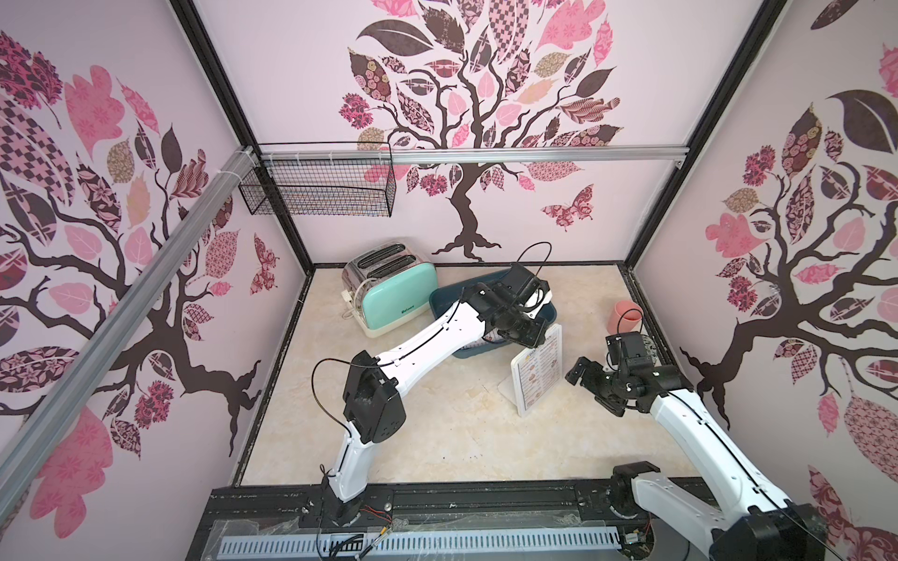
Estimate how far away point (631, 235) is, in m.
1.216
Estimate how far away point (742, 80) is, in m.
0.794
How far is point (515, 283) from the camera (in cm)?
62.1
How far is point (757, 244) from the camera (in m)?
0.756
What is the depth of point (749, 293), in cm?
78.1
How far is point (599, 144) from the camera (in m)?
0.959
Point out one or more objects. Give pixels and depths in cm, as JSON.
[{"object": "white toaster power cord", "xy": [351, 312], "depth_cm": 106.4}, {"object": "black wire basket", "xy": [363, 187], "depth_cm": 81.5}]
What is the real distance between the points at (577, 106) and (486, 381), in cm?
76.5
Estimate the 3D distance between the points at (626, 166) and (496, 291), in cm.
69.4
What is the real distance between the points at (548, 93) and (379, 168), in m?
0.479
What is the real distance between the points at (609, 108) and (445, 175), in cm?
46.7
